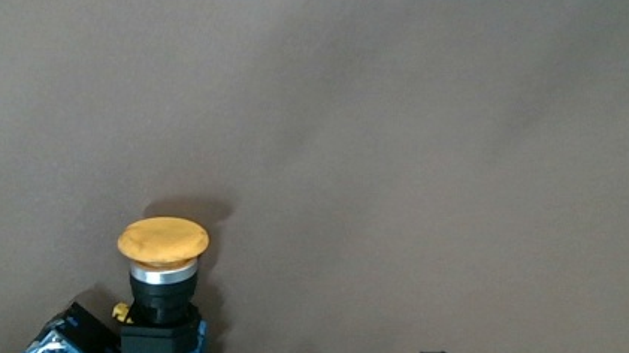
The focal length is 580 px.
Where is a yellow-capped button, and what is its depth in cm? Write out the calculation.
Position in the image: (162, 243)
Opposite edges: (119, 239), (208, 246)
Size in the image = √((208 − 119)² + (246 − 239)²) = 89 px
Real size ≈ 3.7 cm
Distance = focal length × real size ÷ size in the image = 580 × 3.7 ÷ 89 = 24.1 cm
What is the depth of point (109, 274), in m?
0.272
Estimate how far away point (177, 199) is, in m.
0.265
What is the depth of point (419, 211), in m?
0.267
